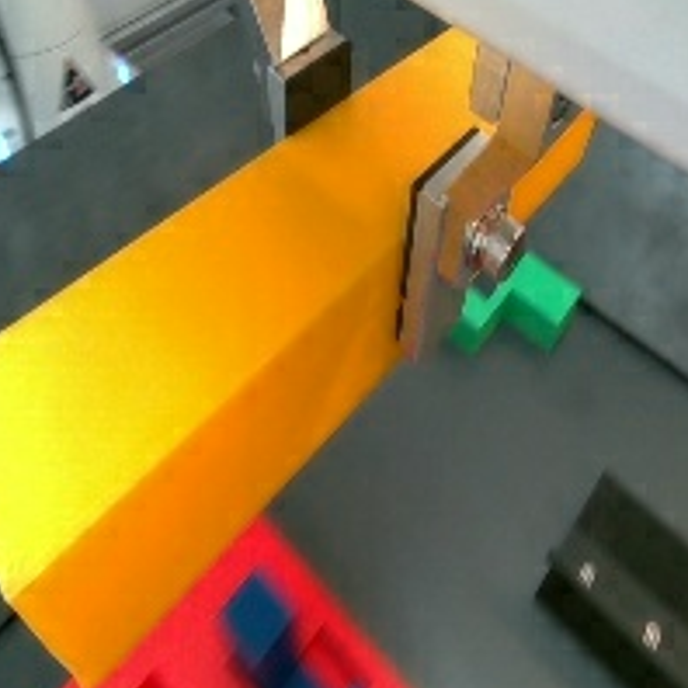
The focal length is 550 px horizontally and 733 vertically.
- Measure how much further back the spot at pixel (137, 53) is relative to the spot at pixel (210, 404). Report lengths in centimeters.
- roughly 75.0 centimetres
- Tell me the distance from the camera to the spot at pixel (199, 536). Report lengths in centimeters.
- roughly 11.6 centimetres
- Now determine: the spot at pixel (119, 582) or the spot at pixel (651, 286), which is farther from the camera?
- the spot at pixel (651, 286)
- Tell which is farther away: the spot at pixel (220, 571) or the spot at pixel (377, 60).
- the spot at pixel (377, 60)
- Taking depth into account, what's the distance between the spot at pixel (210, 404) and the spot at pixel (377, 60) in centimeters?
- roughly 51.1 centimetres
- How far does the spot at pixel (119, 582) sit from the spot at pixel (220, 571) in centimeters?
- roughly 26.5 centimetres
